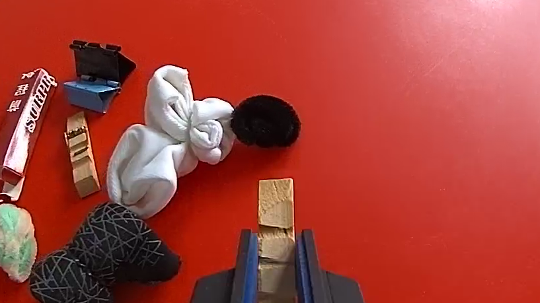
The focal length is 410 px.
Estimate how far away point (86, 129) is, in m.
0.213
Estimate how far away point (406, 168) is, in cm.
18.8
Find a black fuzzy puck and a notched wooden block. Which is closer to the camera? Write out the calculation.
Black fuzzy puck: pixel (266, 122), depth ≈ 18.9 cm
Notched wooden block: pixel (276, 218), depth ≈ 12.7 cm
Comparison: 12.7 < 18.9
Closer to the camera: notched wooden block
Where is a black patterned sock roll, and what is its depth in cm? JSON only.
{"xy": [100, 267], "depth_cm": 14.0}
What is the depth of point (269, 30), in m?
0.253
